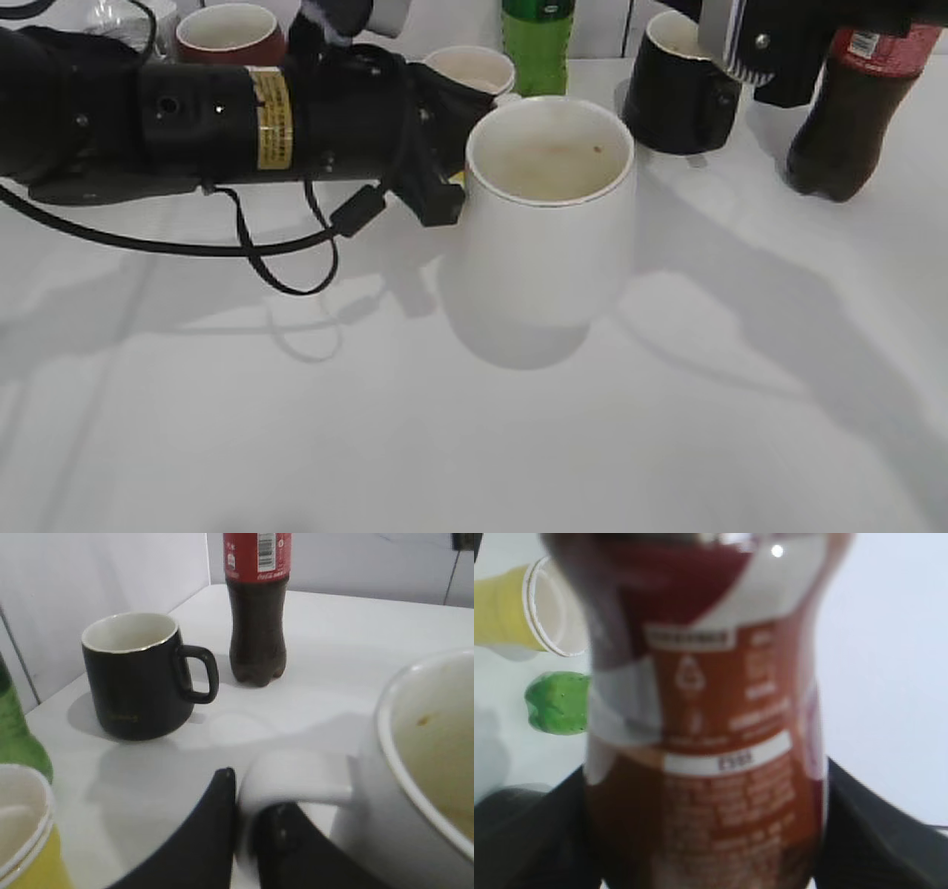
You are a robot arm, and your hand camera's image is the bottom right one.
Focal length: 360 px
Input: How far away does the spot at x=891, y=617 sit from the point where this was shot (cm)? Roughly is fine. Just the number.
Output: 52
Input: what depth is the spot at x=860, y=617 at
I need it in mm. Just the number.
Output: 523
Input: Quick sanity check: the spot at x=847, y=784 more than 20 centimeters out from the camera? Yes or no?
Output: No.
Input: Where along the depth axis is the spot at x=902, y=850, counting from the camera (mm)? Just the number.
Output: 65
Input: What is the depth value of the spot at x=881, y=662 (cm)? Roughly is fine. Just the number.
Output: 53
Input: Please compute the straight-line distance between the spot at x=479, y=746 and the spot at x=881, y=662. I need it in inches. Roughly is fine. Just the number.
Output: 20
